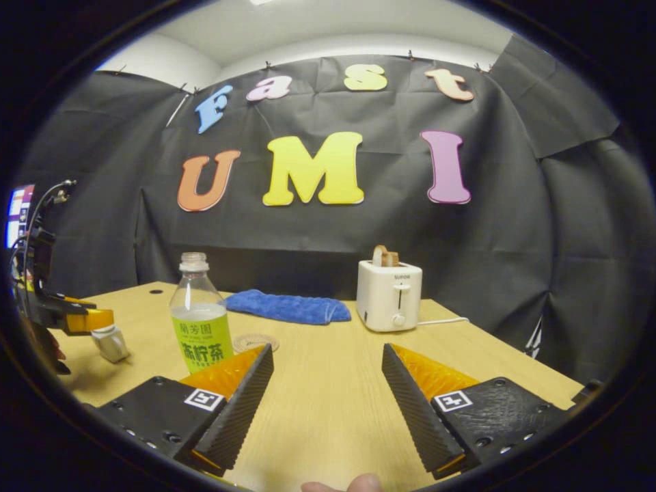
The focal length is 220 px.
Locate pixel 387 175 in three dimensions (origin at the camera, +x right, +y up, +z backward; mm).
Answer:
(187, 256, -646)

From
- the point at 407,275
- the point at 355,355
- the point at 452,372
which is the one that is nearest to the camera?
the point at 452,372

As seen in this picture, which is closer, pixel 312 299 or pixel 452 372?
pixel 452 372

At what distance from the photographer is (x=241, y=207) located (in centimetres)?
75.0

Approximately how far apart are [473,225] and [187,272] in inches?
27.65

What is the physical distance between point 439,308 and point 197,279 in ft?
2.029

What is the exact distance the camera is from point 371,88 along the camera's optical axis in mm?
707

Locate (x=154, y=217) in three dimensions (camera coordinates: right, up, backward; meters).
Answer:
(-0.858, 0.165, -0.821)

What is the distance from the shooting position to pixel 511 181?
20.05 inches

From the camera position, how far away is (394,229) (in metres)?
0.636

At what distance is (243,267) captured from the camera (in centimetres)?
73.7

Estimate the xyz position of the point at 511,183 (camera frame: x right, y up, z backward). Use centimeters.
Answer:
(60.9, 24.3, -50.9)

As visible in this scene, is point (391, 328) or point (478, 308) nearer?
point (391, 328)

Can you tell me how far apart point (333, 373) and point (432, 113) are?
937 mm

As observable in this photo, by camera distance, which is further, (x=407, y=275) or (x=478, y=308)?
(x=478, y=308)

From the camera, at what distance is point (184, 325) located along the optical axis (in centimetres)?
15.5

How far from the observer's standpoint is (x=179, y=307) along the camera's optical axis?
16.2cm

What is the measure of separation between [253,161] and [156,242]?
66.7 cm

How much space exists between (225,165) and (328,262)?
24.64 inches

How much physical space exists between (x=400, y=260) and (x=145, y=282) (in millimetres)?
1205

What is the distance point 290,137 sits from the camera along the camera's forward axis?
74.8 centimetres

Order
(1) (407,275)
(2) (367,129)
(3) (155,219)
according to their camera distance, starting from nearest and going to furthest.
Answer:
(1) (407,275) → (2) (367,129) → (3) (155,219)

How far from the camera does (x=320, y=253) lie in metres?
0.688
